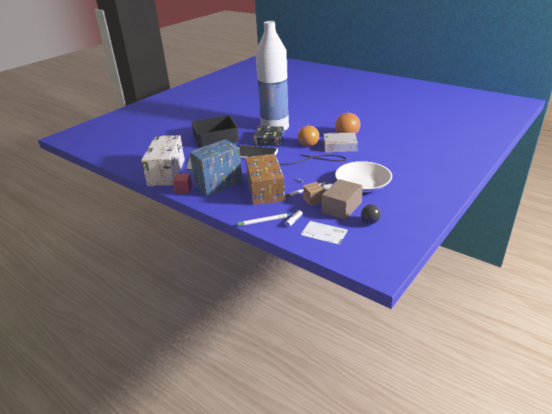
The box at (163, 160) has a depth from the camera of 1.13 meters.
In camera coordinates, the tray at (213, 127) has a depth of 1.43 meters.
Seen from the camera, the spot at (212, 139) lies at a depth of 1.34 meters.
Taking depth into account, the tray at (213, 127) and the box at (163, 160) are 0.34 meters apart.
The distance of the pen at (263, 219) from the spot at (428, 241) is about 0.35 meters.
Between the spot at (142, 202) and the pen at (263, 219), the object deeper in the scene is the spot at (142, 202).
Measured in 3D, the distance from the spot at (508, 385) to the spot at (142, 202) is 1.85 meters.
